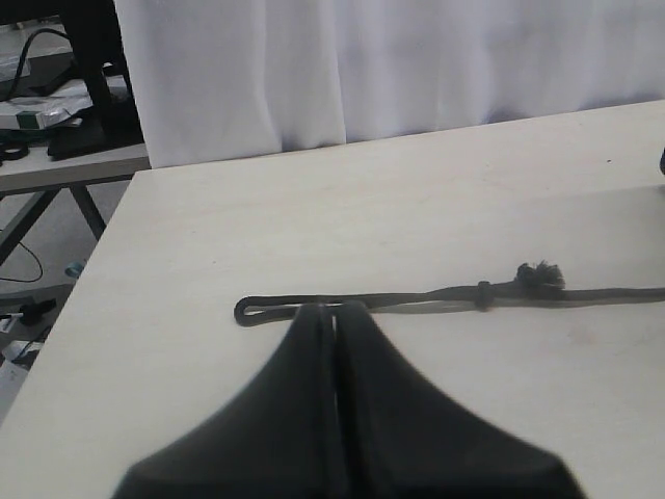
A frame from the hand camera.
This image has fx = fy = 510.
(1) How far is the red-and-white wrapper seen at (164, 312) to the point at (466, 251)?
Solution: I don't see a red-and-white wrapper.
(2) Tell me the distance between the camera and the cluttered bench.
Solution: About 78.5 cm.
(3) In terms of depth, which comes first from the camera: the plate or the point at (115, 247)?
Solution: This photo doesn't show any plate.
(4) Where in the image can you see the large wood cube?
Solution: There isn't a large wood cube in this view.
